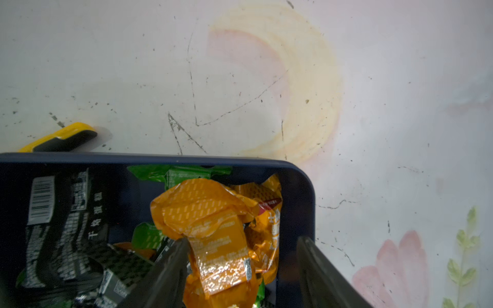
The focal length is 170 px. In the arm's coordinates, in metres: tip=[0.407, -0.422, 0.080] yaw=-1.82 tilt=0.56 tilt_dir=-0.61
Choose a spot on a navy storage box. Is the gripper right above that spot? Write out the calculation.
Navy storage box: at (300, 202)
Going straight down, the gripper lands at: (239, 238)
Error right in the picture ≈ 0.045 m
Error up in the picture ≈ 0.017 m
Picture right, in the arm's axes = (cos(yaw), sin(yaw)) = (cos(-1.82), sin(-1.82)) = (-0.247, -0.969)
Picture up, in the arm's axes = (-sin(yaw), cos(yaw)) = (0.969, -0.247)
Move = error right * picture right + error up * picture up = 0.045 * (-0.247, -0.969) + 0.017 * (0.969, -0.247) = (0.005, -0.048) m
Target = tip + move = (0.407, -0.422) + (0.005, -0.048) = (0.412, -0.470) m
Length of the move = sqrt(0.005^2 + (-0.048)^2) = 0.048 m
Lined up (within 0.02 m)? 0.048 >= 0.02, so no
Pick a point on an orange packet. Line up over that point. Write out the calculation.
Orange packet: at (262, 229)
Going straight down, the gripper lands at: (239, 238)
Error right in the picture ≈ 0.023 m
Error up in the picture ≈ -0.005 m (measured parallel to the ground, though from here the point appears above the landing spot)
Picture right, in the arm's axes = (cos(yaw), sin(yaw)) = (cos(-1.82), sin(-1.82)) = (-0.247, -0.969)
Picture up, in the arm's axes = (-sin(yaw), cos(yaw)) = (0.969, -0.247)
Move = error right * picture right + error up * picture up = 0.023 * (-0.247, -0.969) + (-0.005) * (0.969, -0.247) = (-0.011, -0.021) m
Target = tip + move = (0.407, -0.422) + (-0.011, -0.021) = (0.396, -0.443) m
Length of the move = sqrt((-0.011)^2 + (-0.021)^2) = 0.024 m
Lined up before moving (within 0.02 m)? 0.024 >= 0.02, so no
